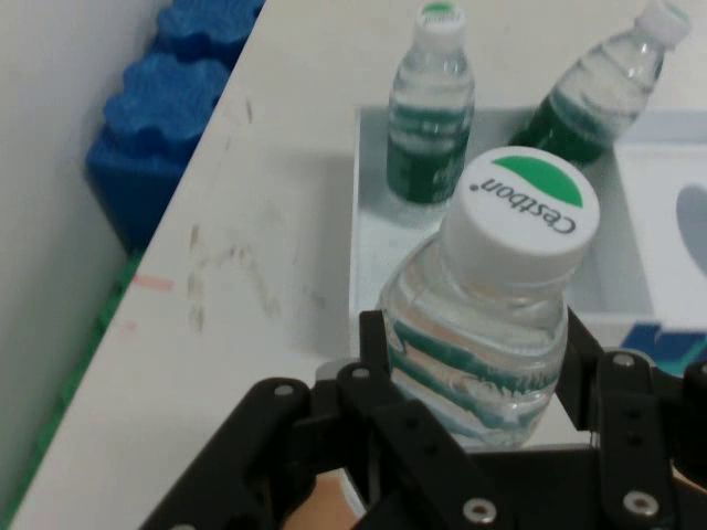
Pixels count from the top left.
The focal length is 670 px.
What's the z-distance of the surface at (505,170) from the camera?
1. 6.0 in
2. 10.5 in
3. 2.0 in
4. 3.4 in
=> 1.
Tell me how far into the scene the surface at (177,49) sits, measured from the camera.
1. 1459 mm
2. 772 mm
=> 2.
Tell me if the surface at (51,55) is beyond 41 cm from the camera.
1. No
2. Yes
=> 2.
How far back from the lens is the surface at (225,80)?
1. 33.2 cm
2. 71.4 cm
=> 2.
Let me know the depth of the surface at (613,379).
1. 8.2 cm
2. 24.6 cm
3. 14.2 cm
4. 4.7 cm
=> 3.
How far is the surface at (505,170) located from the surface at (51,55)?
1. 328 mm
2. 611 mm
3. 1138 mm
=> 2.
